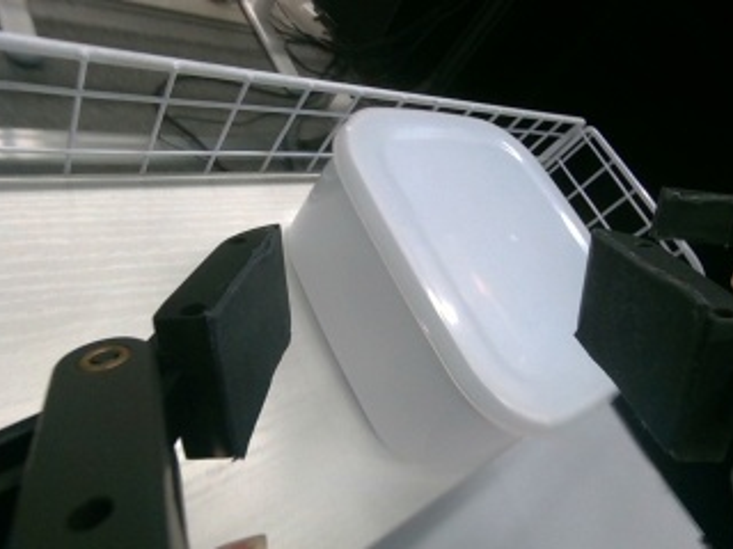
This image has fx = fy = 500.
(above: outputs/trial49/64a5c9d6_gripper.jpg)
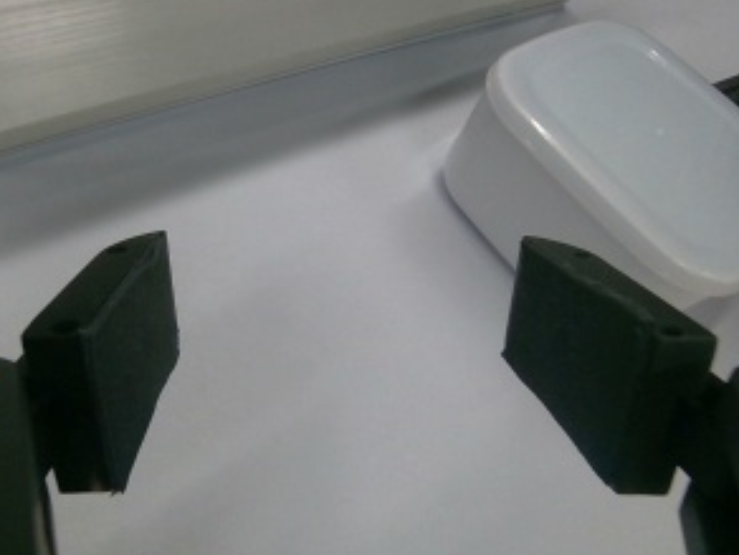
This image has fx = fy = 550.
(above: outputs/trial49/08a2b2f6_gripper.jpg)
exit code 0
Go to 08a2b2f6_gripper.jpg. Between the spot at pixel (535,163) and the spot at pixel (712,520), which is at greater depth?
the spot at pixel (535,163)

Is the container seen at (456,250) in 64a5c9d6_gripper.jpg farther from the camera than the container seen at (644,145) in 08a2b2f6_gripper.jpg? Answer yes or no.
yes

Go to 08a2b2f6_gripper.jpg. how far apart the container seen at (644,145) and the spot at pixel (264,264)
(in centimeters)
around 15.4 cm

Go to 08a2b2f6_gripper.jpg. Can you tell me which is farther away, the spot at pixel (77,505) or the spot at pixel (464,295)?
the spot at pixel (464,295)

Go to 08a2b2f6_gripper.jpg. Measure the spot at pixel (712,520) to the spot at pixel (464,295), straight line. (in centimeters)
around 17.3 cm

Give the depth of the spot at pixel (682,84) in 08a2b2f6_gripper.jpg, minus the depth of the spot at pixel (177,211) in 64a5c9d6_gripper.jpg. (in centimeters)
-17.0 cm

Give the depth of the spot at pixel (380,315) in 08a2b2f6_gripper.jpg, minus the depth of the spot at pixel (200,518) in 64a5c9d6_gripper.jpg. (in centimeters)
-8.5 cm

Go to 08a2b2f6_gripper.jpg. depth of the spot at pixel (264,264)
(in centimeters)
around 21.7 cm

